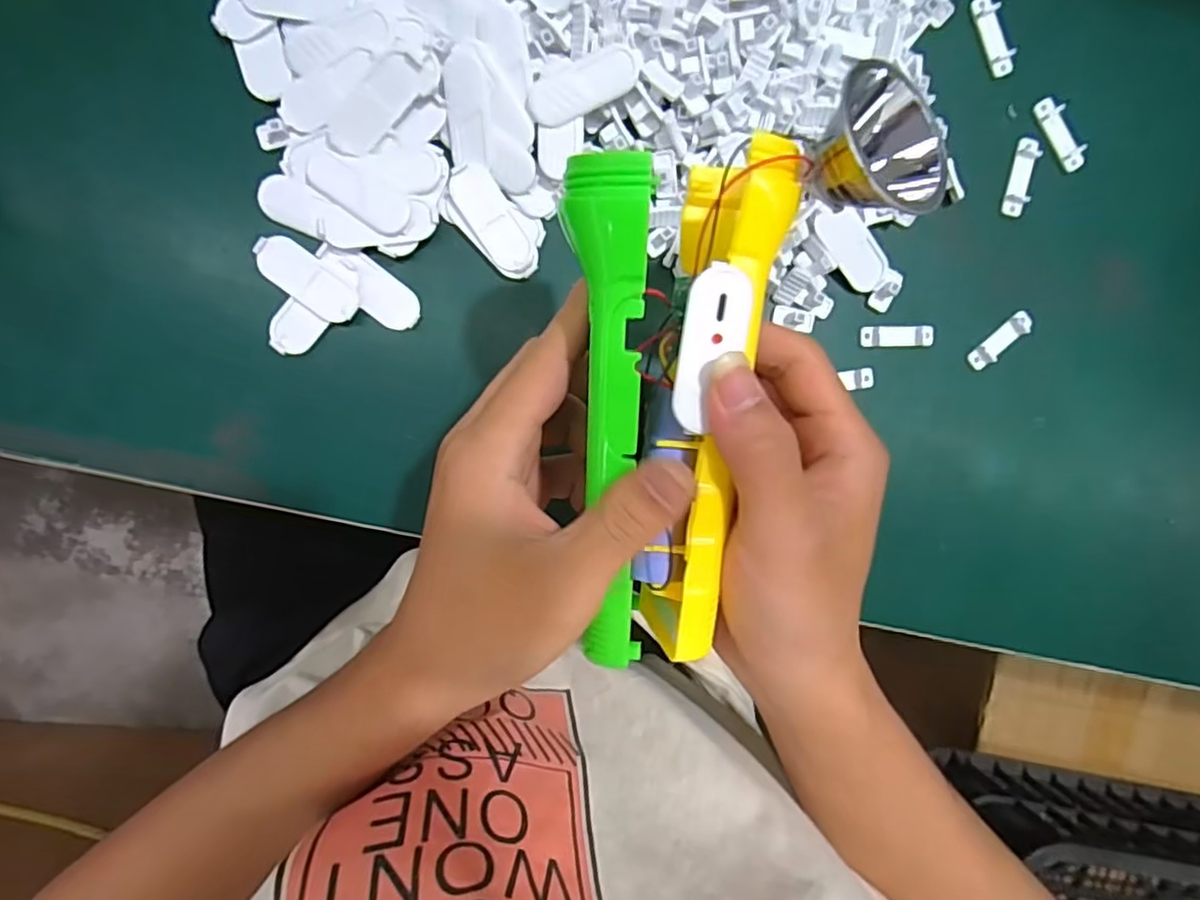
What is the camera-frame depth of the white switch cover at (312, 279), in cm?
28.6
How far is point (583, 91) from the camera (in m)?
0.273
